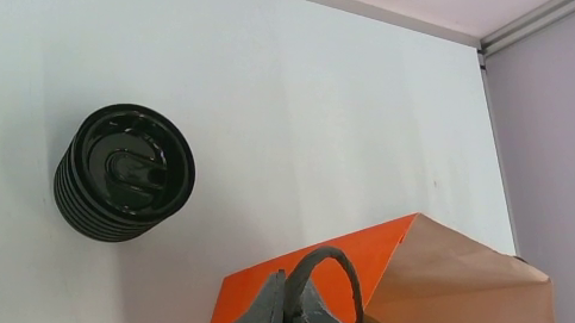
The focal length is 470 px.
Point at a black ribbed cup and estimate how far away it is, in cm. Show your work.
Pixel: (125, 173)
Opposite edges: (90, 236), (162, 116)
Apparent span = √((162 - 90)² + (236 - 116)²) = 140 px
Physical span ≈ 11.2 cm
Distance = focal length × physical span / apparent span = 470 × 11.2 / 140 = 37.6 cm
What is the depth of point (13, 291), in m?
0.354
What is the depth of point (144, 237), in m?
0.418
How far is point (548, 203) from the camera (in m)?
0.775
